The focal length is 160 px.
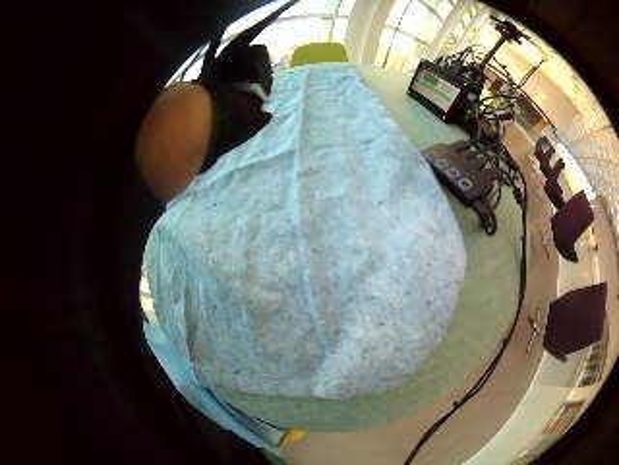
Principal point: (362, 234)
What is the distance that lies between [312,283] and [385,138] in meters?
0.166

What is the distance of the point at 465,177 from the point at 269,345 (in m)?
0.238

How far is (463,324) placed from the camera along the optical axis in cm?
11.7

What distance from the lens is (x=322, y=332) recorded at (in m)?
0.102

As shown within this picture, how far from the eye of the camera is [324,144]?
163 millimetres

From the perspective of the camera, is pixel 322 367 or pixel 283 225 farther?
pixel 283 225

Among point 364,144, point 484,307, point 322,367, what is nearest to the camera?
point 322,367

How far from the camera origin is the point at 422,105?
25.9 cm

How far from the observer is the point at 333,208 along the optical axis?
0.450 ft

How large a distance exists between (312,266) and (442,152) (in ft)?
0.610

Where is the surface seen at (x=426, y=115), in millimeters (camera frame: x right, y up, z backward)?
(126, 237, -240)

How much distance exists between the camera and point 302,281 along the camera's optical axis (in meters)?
0.114

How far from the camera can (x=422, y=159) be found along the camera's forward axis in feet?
0.488

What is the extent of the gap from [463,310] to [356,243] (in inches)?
4.82

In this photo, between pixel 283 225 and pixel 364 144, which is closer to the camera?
pixel 283 225

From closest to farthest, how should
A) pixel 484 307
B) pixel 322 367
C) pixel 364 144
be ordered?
pixel 322 367 → pixel 484 307 → pixel 364 144

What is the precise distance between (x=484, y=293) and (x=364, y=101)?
31.4 cm

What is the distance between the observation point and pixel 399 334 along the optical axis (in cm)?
9.3

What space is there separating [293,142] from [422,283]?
0.201 metres

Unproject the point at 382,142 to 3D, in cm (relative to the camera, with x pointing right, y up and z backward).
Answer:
(2.1, 10.5, -16.1)

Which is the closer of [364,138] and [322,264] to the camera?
[322,264]

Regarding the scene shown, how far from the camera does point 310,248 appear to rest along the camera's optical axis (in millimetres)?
123

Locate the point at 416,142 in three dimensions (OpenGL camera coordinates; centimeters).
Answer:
(7.7, 13.2, -19.5)
